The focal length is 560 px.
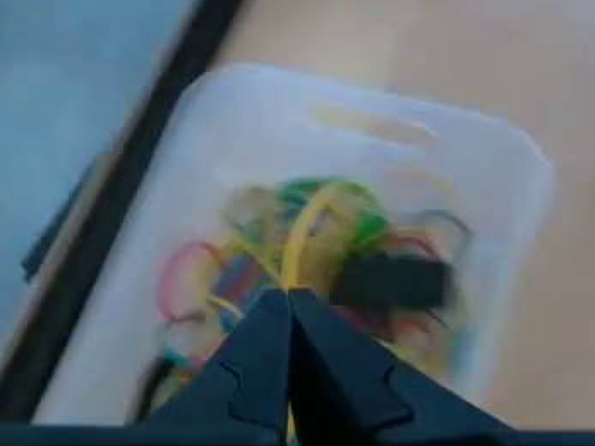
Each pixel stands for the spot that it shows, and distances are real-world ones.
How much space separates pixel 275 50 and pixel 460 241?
0.149 meters

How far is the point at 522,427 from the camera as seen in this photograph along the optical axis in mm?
241

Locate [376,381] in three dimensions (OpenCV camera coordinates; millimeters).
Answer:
(10, 20, 72)

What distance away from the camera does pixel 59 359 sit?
0.269 meters

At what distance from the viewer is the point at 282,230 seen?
0.270 metres

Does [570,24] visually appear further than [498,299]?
Yes

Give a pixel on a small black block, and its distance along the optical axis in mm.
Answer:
(395,280), 246 mm

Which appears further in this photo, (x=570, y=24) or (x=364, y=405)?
(x=570, y=24)

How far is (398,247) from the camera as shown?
268 mm

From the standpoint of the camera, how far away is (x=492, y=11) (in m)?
0.313

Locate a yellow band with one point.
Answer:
[306, 234]

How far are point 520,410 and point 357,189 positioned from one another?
121 millimetres

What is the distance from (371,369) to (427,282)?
0.177 metres

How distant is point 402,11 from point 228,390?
0.298 metres

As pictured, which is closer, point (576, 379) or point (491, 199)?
point (576, 379)

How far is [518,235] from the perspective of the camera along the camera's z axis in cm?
26.9

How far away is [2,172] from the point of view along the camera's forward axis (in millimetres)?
1381

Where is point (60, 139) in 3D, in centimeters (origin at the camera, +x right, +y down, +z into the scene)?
(-61.9, -21.8, 139.1)

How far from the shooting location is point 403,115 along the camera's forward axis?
29.7cm
